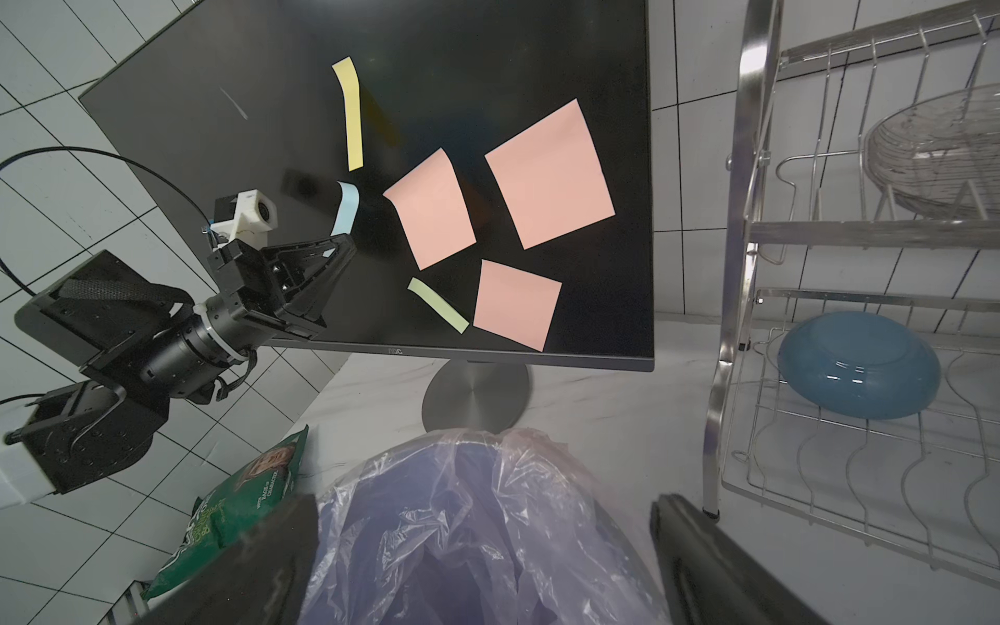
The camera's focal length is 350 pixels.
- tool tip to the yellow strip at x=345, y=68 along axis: 26.5 cm
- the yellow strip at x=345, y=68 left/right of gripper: Left
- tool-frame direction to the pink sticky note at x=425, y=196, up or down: Up
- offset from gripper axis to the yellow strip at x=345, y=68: Left by 11.5 cm, up by 12.6 cm
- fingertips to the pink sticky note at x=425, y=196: 27.4 cm
